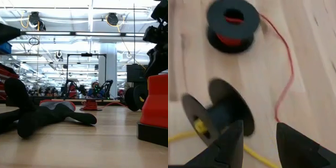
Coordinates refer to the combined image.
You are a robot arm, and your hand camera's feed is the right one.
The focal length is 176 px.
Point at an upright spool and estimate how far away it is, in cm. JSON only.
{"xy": [231, 24], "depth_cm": 21.0}
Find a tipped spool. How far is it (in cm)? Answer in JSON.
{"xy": [216, 113], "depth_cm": 14.7}
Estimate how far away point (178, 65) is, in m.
0.214
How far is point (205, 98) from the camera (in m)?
0.206
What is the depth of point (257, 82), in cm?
22.8
